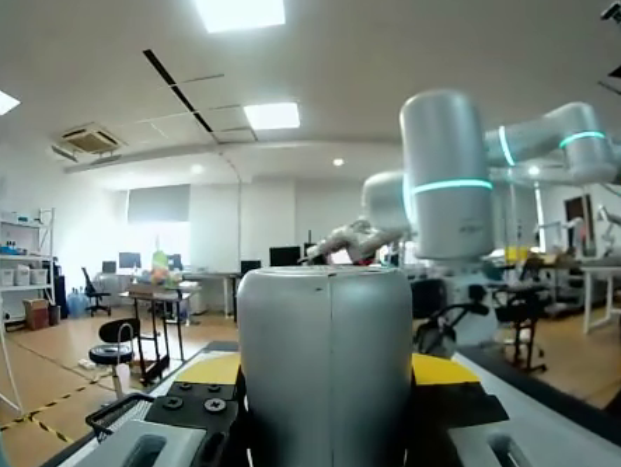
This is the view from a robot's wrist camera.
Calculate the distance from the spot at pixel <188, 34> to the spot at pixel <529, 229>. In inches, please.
205.3 inches
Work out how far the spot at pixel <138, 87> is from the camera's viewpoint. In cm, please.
228.5 centimetres
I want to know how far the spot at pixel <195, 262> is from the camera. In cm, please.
482.4 centimetres
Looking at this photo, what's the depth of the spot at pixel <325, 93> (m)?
2.821 metres
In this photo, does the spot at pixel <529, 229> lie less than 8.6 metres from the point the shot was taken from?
yes
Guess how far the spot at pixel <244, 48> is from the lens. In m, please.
2.014 metres
